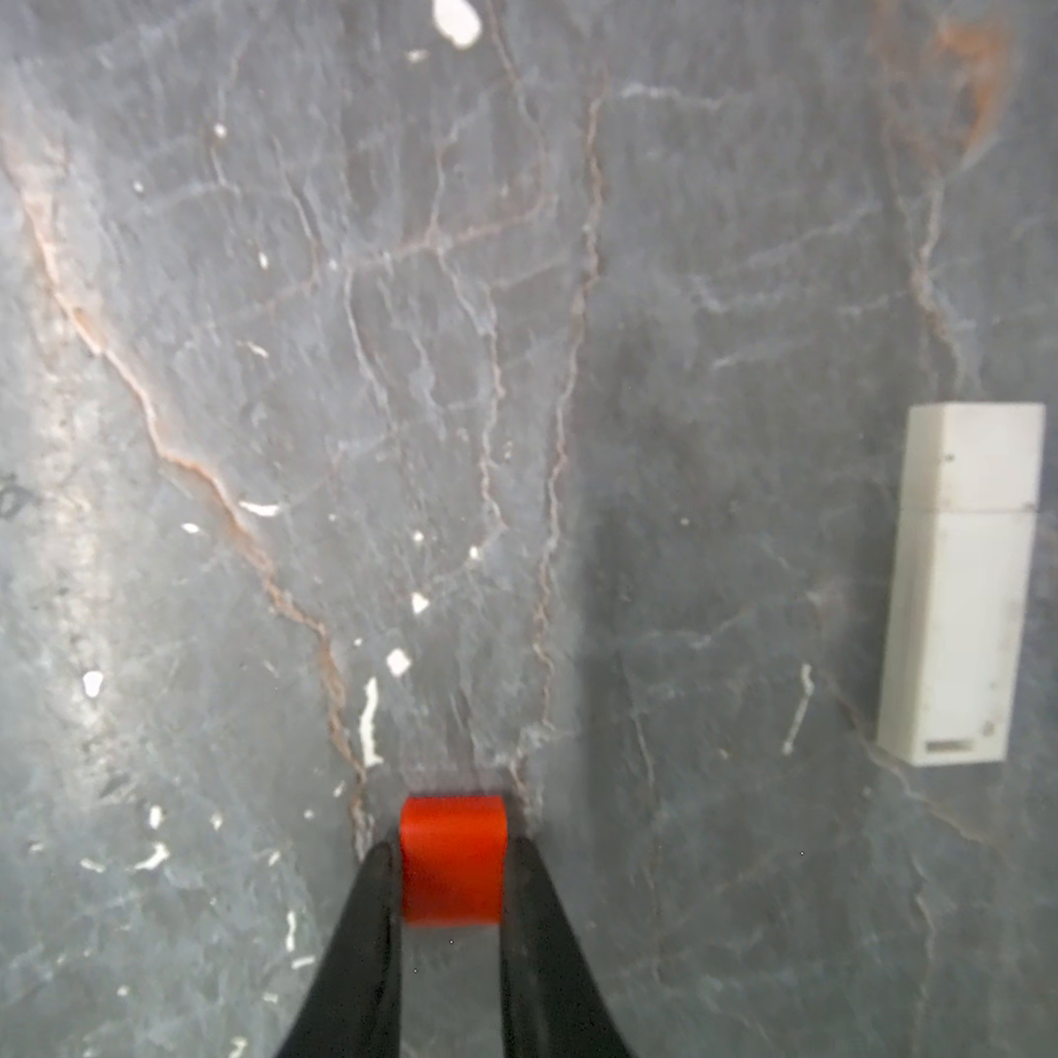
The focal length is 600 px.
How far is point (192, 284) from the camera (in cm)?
8.3
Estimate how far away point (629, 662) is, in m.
0.098
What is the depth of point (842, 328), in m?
0.096
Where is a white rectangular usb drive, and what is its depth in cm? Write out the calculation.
Location: (973, 446)
Edges: (943, 763), (978, 403)
Apparent span = √((978 - 943)² + (763 - 403)²) = 362 px
True span ≈ 5.5 cm
Depth = focal length × true span / apparent span = 600 × 5.5 / 362 = 9.1 cm
